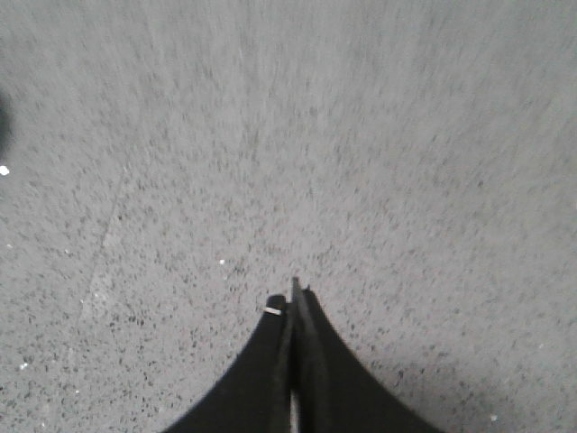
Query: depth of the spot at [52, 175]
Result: Somewhere near 29.4 cm.
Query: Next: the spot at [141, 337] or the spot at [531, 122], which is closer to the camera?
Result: The spot at [141, 337] is in front.
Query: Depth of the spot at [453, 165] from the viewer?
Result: Somewhere near 30.6 cm.
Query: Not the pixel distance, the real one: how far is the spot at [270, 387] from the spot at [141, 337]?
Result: About 18.7 cm.
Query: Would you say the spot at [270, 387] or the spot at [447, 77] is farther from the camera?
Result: The spot at [447, 77] is the more distant one.
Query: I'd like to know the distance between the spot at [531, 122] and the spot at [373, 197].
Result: Straight line: 14.0 cm.
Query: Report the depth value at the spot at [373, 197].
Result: Looks like 29.1 cm.
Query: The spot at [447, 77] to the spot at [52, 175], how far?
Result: ~29.8 cm
